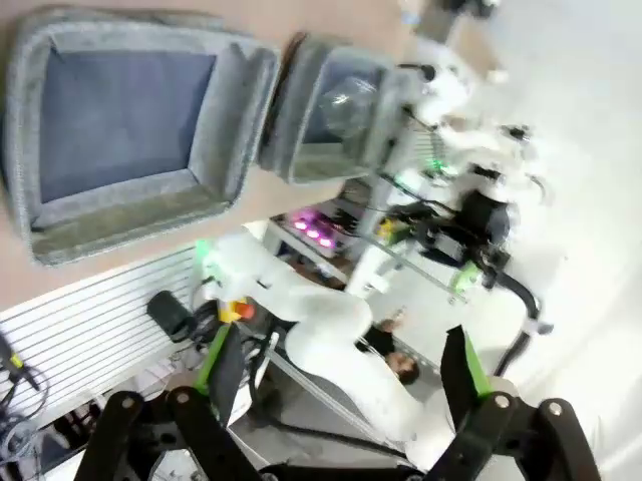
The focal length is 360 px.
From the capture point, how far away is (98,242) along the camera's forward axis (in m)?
0.327

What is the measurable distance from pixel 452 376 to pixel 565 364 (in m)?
3.504

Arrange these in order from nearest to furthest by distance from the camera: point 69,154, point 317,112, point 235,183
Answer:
point 69,154 → point 235,183 → point 317,112

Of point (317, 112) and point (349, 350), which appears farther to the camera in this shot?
point (349, 350)

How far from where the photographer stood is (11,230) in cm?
27.9

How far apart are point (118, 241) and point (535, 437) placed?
38.1 centimetres

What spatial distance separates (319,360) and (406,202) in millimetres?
1341

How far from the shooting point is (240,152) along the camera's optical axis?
44.1 cm

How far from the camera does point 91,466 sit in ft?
0.210

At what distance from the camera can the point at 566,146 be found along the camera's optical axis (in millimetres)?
2430

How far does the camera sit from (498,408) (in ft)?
0.291

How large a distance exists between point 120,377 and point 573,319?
3470mm

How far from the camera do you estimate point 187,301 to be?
88.0cm

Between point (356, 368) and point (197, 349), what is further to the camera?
point (197, 349)

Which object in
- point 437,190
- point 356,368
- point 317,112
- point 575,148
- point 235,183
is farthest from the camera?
point 575,148

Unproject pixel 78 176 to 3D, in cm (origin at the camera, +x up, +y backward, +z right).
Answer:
(7.4, -32.5, -26.6)

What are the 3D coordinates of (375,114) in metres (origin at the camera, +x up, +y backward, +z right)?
(0.262, -0.695, 0.101)

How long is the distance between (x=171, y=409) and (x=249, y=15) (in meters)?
0.442

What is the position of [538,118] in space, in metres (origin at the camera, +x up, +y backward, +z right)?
(1.034, -2.498, 1.741)

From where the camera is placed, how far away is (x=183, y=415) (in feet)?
0.283

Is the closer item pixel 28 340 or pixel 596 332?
pixel 28 340

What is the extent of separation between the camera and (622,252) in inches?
93.12

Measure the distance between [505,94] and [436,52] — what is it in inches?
67.26
